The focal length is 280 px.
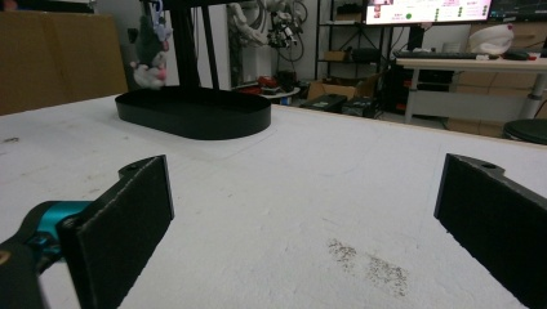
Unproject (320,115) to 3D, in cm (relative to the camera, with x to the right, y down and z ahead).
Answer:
(7.9, -6.5, 47.1)

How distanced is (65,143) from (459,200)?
0.439 metres

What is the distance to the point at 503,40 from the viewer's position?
1358 mm

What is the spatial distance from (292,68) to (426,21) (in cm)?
231.1

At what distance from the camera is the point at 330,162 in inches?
11.96

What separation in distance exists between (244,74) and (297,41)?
0.775 m

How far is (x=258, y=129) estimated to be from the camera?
1.289ft

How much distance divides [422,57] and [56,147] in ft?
4.860

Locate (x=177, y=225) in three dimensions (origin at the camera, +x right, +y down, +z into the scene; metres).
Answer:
(-0.072, 0.054, 0.210)

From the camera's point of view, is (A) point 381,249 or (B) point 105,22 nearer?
(A) point 381,249

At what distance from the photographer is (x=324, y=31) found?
3.332 metres

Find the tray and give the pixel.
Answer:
[195, 112]

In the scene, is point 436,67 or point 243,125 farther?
point 436,67

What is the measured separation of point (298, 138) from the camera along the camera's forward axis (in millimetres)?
373

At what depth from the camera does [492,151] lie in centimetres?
32.5

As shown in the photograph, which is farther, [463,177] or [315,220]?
[315,220]

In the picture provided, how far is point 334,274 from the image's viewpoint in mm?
166

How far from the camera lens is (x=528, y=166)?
288mm
